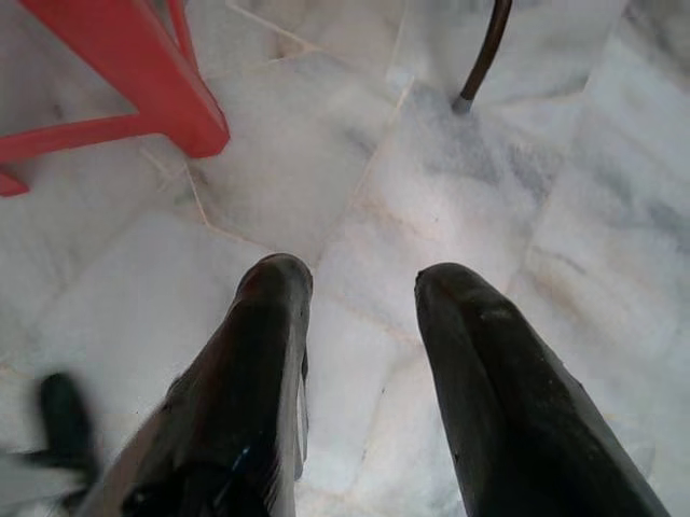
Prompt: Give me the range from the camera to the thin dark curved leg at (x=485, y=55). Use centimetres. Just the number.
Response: 58.2

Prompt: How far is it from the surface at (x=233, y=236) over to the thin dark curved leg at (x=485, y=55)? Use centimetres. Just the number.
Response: 43.8

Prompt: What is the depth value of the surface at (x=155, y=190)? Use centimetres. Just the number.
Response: 64.9

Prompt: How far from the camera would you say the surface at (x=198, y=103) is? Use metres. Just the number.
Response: 0.540

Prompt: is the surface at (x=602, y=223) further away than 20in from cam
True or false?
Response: True.

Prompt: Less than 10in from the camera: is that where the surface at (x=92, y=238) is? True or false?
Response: False.

